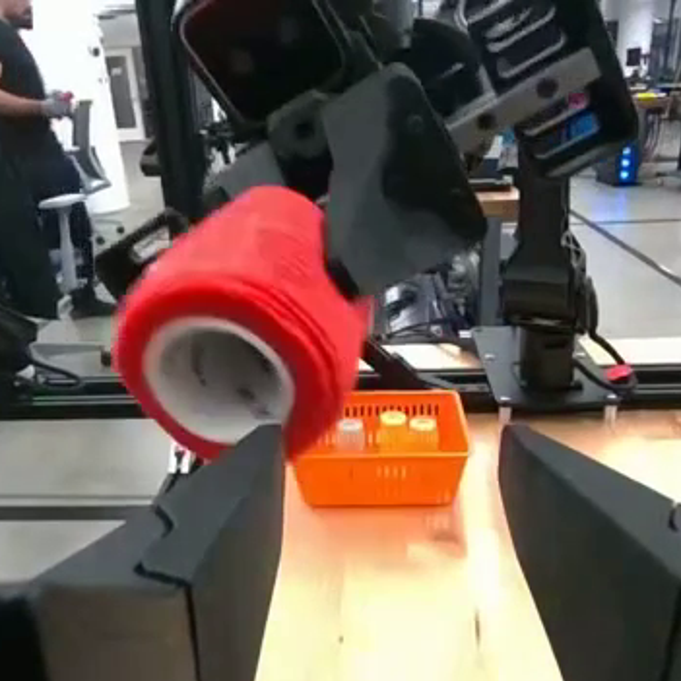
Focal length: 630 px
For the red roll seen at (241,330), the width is 46 mm.
